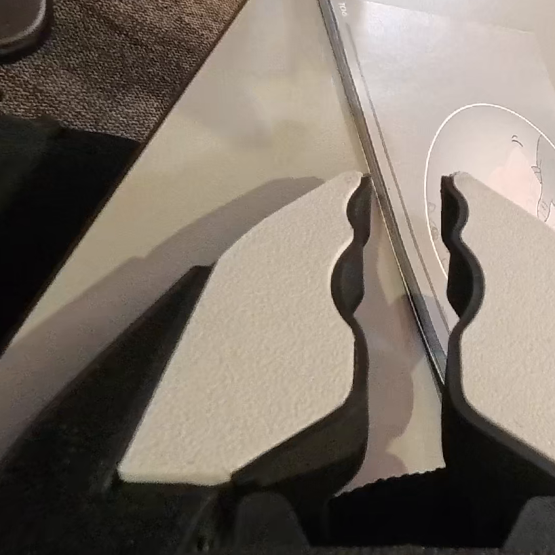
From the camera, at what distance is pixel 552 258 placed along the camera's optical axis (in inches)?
3.54

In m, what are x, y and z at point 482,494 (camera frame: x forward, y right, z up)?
(0.074, 0.029, -0.030)

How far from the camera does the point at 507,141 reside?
207mm

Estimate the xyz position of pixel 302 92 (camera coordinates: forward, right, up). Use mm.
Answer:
(165, 9, 57)

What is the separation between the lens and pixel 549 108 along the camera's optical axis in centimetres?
23.0

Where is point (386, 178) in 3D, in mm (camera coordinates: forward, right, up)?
(169, 36, 32)

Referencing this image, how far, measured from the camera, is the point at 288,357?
0.268 ft

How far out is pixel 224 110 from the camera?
0.150 meters

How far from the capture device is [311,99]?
0.166m

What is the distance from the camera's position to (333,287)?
9.3cm

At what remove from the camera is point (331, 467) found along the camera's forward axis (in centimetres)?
7.6

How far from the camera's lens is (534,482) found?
2.51 inches
